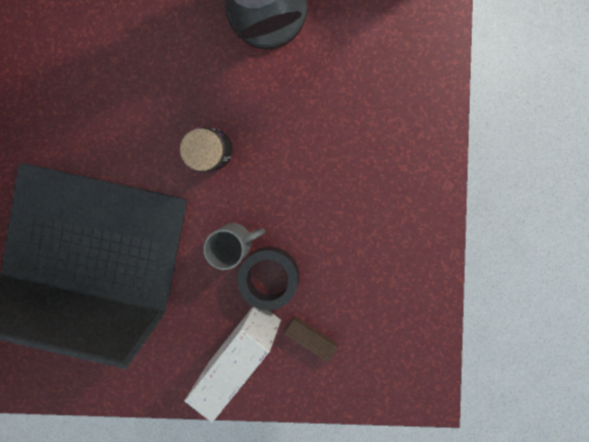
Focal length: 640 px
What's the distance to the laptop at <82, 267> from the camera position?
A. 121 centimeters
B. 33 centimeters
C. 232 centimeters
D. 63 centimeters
A. 121 centimeters
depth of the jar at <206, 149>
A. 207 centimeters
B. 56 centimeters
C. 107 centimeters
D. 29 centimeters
C. 107 centimeters
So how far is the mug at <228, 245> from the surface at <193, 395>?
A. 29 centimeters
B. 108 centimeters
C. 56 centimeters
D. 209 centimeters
A. 29 centimeters
